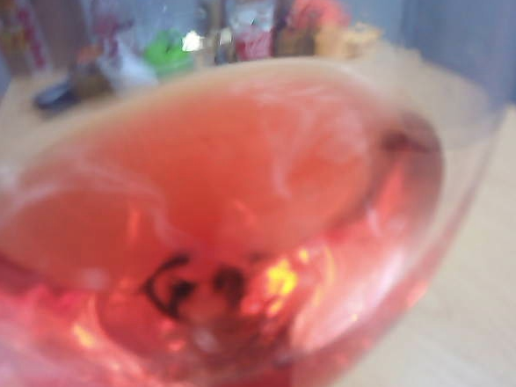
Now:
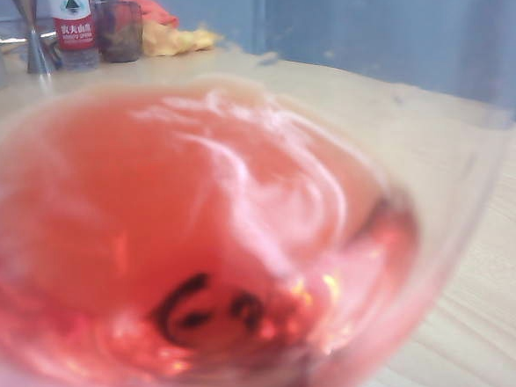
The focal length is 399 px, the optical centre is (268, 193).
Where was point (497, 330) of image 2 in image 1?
out of view
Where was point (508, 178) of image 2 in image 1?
out of view
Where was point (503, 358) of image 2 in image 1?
out of view
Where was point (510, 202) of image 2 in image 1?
out of view
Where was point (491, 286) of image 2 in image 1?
out of view
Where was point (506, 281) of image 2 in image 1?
out of view
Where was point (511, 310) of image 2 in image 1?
out of view
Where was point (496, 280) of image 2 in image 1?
out of view
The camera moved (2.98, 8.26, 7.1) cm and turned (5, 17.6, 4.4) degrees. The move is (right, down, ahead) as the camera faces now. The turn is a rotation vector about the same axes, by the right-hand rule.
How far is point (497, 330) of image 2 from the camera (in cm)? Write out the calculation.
In image 1: out of view, so can't triangulate
Depth ~ 21.2 cm
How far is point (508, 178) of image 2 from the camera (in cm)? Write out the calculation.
In image 1: out of view, so can't triangulate
Depth ~ 37.0 cm
